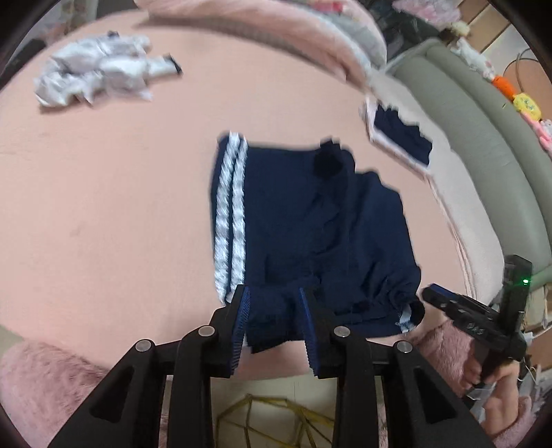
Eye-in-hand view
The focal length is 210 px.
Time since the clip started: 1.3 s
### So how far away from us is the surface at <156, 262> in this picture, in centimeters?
16.2

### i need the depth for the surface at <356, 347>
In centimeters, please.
6.5

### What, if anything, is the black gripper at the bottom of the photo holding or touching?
The gripper's black fingers appear to be touching or just over the dark navy cloth.

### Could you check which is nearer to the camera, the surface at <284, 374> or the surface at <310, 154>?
surface at <284, 374>

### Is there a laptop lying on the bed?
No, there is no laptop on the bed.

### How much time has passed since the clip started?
1.3 s

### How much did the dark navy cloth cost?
The photo can't tell us what the cloth cost.

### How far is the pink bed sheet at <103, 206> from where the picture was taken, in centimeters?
15.5

